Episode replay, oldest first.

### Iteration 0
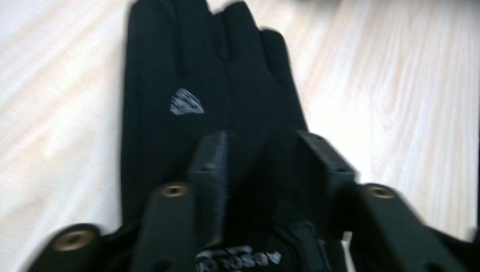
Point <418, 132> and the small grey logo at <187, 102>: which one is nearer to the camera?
the small grey logo at <187, 102>
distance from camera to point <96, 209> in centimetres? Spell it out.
thirteen centimetres

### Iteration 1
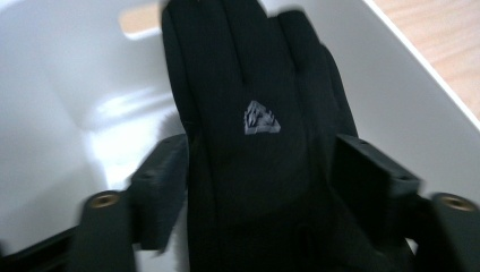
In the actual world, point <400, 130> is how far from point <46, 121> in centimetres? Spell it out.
thirty-one centimetres
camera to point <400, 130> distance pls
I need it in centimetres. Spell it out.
twenty-three centimetres
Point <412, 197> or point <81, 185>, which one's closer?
point <412, 197>
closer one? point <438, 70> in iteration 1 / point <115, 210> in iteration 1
point <115, 210> in iteration 1
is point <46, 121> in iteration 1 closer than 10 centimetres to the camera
no
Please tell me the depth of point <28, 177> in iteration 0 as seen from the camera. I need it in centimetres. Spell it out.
thirteen centimetres
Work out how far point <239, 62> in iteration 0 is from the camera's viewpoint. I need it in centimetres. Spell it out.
seventeen centimetres
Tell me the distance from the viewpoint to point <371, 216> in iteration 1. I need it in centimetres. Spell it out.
eight centimetres
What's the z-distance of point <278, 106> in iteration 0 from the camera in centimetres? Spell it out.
sixteen centimetres
